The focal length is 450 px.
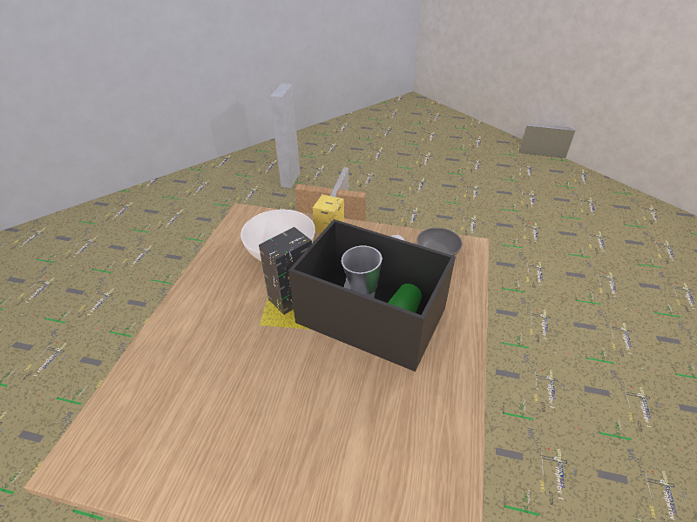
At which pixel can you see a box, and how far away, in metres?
[279, 264], 0.983 metres

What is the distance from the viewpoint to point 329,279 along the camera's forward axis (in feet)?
3.809

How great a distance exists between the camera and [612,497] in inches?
63.50

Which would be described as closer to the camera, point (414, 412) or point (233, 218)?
point (414, 412)

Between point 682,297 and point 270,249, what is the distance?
2318mm

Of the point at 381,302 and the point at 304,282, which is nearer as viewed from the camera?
the point at 381,302

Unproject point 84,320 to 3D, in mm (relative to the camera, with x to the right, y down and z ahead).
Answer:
(-1297, 294, 2238)

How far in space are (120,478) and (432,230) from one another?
0.929m

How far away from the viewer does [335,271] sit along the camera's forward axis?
3.881ft

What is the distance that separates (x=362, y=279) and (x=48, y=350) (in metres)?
1.853

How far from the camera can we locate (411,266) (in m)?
1.052

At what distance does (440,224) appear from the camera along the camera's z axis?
279.8 centimetres

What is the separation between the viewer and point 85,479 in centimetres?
80.5

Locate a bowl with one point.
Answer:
(440,240)

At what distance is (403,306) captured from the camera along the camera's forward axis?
100.2 cm

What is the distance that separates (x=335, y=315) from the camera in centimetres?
97.5

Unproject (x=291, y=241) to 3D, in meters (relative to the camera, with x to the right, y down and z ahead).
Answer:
(-0.127, -0.044, 1.010)

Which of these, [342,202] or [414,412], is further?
[342,202]

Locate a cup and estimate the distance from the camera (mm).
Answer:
(362, 264), 1048 mm

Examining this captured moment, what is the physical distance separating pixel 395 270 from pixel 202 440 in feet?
1.804
